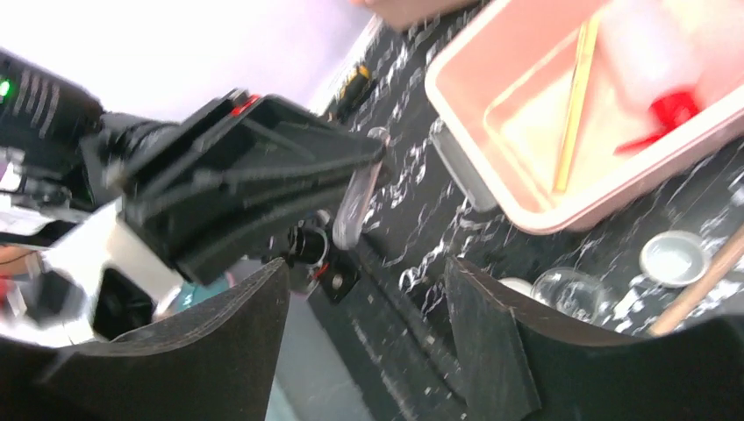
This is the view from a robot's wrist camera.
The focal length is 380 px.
Counting only the direction the gripper points, the tube at x=355, y=197 is ahead of the jaw tips by 4.7 centimeters.
Counting only the direction the gripper points, the wooden stick at x=575, y=96 is ahead of the jaw tips by 26.5 centimeters.
The wooden stick at x=575, y=96 is positioned to the gripper's right.
